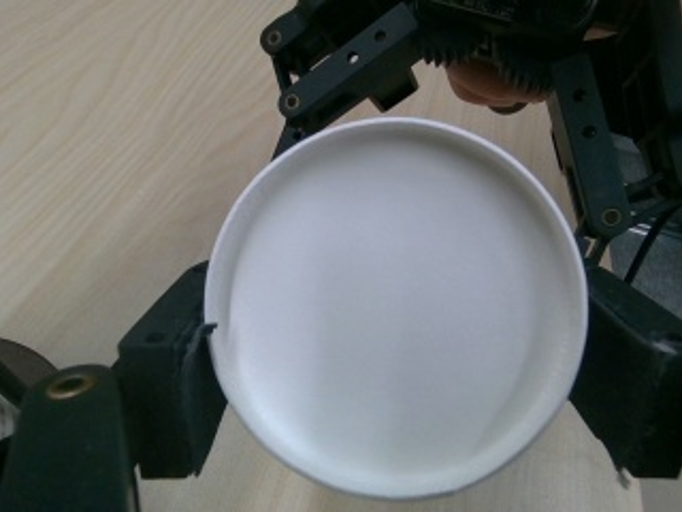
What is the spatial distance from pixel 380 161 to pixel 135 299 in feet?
0.615

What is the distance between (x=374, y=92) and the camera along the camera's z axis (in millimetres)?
150

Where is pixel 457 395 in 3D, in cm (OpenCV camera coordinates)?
(1.9, 2.3, 7.6)

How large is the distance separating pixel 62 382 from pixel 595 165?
128mm

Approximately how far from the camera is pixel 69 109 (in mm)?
302

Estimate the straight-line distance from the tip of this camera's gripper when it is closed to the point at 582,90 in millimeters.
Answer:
76

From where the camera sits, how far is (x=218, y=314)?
0.078m

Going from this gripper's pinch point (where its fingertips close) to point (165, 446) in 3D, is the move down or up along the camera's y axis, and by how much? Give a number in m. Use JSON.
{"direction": "down", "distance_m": 0.022}

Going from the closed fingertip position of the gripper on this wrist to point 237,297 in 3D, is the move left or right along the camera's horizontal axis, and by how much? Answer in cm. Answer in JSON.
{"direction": "left", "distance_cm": 2.9}

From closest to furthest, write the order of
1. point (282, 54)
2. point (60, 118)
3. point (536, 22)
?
point (536, 22), point (282, 54), point (60, 118)

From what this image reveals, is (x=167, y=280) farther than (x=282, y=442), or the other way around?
(x=167, y=280)

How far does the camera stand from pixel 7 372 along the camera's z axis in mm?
138

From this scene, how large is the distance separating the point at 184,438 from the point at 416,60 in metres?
0.126

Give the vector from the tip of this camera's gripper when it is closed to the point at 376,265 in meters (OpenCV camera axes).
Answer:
(-0.005, -0.006, -0.037)

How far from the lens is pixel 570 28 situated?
12.0 cm

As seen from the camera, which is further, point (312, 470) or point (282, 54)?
point (282, 54)

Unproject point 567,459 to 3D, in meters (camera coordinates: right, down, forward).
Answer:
(0.101, 0.091, 0.203)

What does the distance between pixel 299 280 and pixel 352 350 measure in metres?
0.015

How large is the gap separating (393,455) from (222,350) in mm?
33

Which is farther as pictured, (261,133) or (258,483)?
(261,133)

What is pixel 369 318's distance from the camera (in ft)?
0.252

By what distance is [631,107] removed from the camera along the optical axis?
0.124 metres

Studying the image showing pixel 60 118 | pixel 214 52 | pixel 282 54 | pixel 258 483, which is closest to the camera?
pixel 282 54

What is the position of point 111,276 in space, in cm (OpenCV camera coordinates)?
(-11.4, 1.0, 23.0)

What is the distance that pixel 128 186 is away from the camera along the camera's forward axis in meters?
0.268

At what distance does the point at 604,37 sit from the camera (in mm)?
126

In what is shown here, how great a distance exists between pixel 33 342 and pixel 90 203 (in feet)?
0.278
